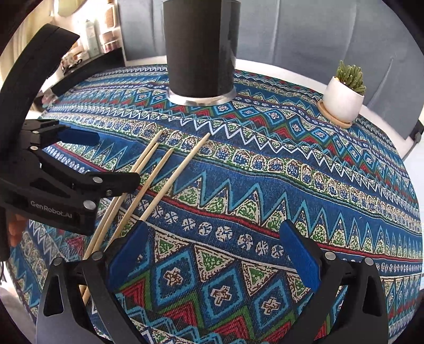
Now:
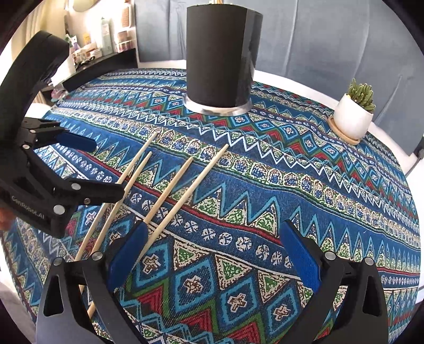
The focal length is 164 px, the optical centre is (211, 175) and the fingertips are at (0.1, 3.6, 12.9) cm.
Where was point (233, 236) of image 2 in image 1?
[213, 226]
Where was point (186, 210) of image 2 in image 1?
[167, 201]
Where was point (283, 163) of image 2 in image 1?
[268, 149]
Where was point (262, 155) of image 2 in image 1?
[245, 141]
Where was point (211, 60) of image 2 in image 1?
[189, 52]
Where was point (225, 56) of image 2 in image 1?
[203, 46]
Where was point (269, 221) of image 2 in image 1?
[251, 209]
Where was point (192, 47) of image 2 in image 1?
[171, 40]
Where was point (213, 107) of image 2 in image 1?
[196, 98]
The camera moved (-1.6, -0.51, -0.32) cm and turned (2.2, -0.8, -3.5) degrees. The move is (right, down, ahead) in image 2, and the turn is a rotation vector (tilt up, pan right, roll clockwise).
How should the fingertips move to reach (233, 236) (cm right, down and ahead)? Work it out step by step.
Same point in image 1: (213, 226)
Lens distortion: small
Without the rotation = (213, 226) rotated by (-2.2, 0.8, 3.5) degrees = (212, 233)
Parallax in x = 212 - 233 = -21 px
Pixels from centre = 212 - 211 = 1 px
Depth = (focal length * move right - pixels from centre * move ahead) / parallax = (164 * (-1.6) - 1 * (-0.32)) / (-21) = (-262.4 - (-0.32)) / (-21) = -262.08 / (-21) = 12.5 cm
Right of the camera ~ 1.8 cm
Down from the camera ~ 4.9 cm
From the fingertips = (right, down, depth) - fingertips = (1.8, 4.9, 12.5) - (0.1, 3.6, 12.9) = (1.7, 1.3, -0.4) cm
Would closing now pinch that exact spot? maybe
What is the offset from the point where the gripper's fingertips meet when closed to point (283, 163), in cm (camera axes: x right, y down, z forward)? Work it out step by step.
Same point in image 1: (268, 149)
Lens distortion: too large to triangulate
Depth ~ 17.4 cm
Right of the camera ~ 8.3 cm
Down from the camera ~ -1.4 cm
From the fingertips = (right, down, depth) - fingertips = (8.3, -1.4, 17.4) - (0.1, 3.6, 12.9) = (8.2, -5.0, 4.5) cm
Would closing now pinch that exact spot? no
